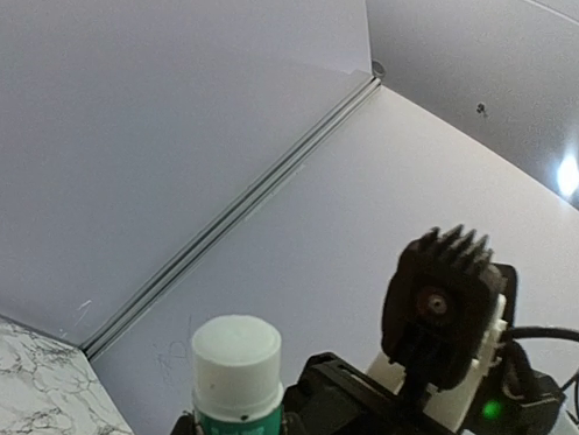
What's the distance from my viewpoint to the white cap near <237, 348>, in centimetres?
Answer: 7 cm
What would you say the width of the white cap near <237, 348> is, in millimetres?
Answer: 16 mm
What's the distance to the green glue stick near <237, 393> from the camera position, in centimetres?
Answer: 7 cm
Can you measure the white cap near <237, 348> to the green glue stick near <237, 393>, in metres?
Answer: 0.01 m
